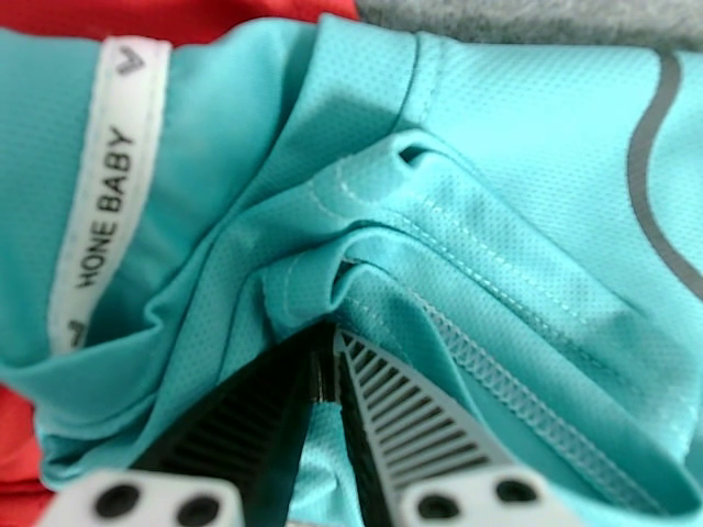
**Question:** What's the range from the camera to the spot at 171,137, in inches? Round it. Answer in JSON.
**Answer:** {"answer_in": 4}

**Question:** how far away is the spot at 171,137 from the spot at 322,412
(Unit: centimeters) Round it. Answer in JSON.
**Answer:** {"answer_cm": 7}

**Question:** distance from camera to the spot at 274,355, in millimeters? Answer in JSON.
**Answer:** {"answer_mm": 113}

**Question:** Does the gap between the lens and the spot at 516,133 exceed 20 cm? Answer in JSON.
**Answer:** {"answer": false}

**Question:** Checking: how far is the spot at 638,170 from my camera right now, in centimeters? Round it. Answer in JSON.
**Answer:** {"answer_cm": 12}

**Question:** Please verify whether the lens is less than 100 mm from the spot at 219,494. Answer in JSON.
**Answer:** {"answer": true}

